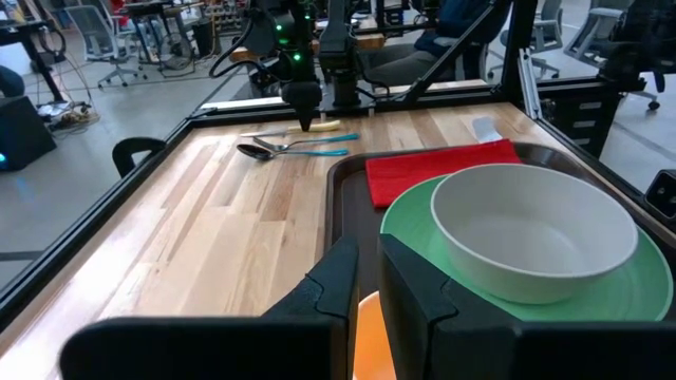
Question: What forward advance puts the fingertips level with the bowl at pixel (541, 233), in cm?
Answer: Measured along the approach axis, the fingertips are short of the bowl at pixel (541, 233) by 24.2 centimeters.

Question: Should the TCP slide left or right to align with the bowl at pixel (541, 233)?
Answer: Compared with the jaws, the bowl at pixel (541, 233) is off to the right.

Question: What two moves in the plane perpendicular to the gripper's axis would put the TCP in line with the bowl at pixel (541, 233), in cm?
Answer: To line the gripper up with the bowl at pixel (541, 233) in its own frame, it should move 21.1 centimeters right and 11.5 centimeters down.

